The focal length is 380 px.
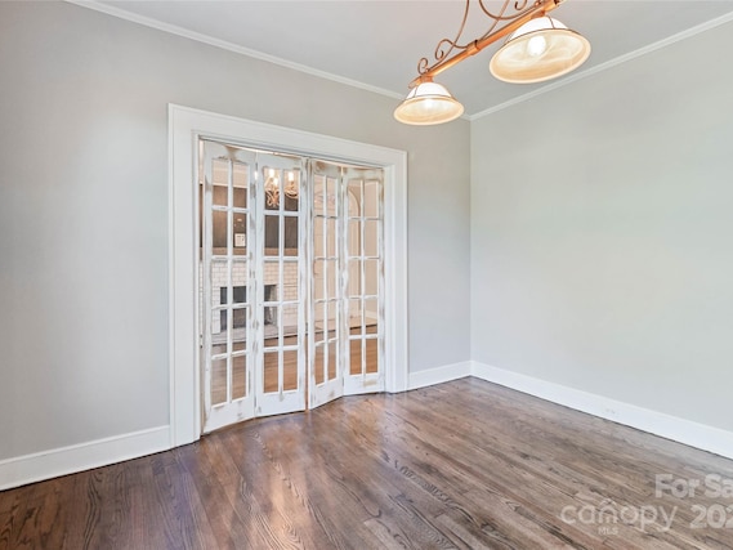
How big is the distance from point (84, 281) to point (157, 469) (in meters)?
1.21

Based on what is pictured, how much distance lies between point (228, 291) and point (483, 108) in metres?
3.02

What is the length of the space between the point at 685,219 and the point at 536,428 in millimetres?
1804

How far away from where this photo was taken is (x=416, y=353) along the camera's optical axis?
3.71m

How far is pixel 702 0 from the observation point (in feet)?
7.20

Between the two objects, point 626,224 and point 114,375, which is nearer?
point 114,375

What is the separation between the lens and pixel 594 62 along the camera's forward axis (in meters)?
2.88

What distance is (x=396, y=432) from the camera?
2.77m

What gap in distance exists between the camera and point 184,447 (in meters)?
2.56

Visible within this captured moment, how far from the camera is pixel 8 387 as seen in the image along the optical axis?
212 cm

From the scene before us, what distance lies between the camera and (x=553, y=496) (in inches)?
78.5

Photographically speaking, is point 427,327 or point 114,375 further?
point 427,327

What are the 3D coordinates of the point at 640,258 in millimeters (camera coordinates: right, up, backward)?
(2034, 124, -2732)

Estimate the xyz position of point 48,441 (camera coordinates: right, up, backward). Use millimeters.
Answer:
(-1829, -957, -2216)

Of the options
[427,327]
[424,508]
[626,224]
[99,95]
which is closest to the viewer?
[424,508]

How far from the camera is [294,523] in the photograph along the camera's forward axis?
1818mm

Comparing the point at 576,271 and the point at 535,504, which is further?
the point at 576,271

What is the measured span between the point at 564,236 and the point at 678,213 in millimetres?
812

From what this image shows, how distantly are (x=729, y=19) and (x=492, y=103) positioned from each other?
5.61 feet

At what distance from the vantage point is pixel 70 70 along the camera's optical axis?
88.6 inches

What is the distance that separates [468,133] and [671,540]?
363 cm

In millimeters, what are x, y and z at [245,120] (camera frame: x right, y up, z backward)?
(-878, 1126, -2763)

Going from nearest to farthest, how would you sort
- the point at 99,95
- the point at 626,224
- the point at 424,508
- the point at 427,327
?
the point at 424,508
the point at 99,95
the point at 626,224
the point at 427,327
